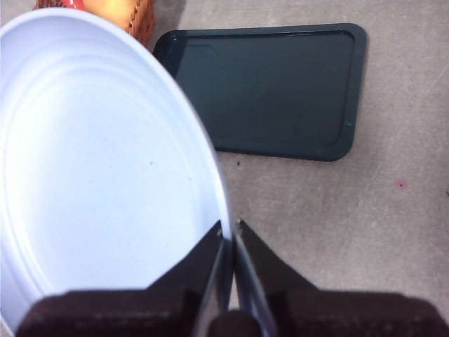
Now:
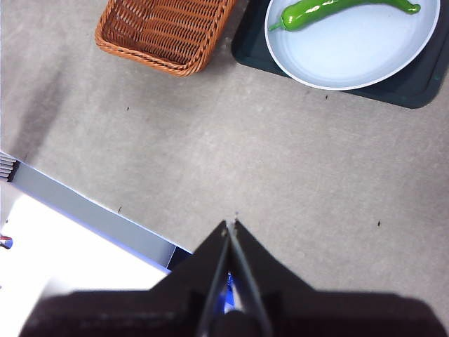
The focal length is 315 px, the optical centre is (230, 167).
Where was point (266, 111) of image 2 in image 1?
hidden
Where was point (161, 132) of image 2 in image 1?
hidden
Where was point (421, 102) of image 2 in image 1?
[339, 153]
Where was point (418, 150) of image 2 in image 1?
[349, 209]
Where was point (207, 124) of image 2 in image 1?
hidden
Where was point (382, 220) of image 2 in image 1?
hidden
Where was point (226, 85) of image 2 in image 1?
hidden
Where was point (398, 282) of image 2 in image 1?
out of view
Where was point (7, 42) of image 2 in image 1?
out of view
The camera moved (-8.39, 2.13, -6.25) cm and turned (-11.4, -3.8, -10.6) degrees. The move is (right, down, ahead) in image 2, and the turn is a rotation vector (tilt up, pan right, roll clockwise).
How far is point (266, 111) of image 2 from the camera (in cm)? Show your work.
Match in image 1: hidden, so can't triangulate
Depth ~ 42.5 cm
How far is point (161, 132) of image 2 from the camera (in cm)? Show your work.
Match in image 1: hidden, so can't triangulate
Depth ~ 46.9 cm
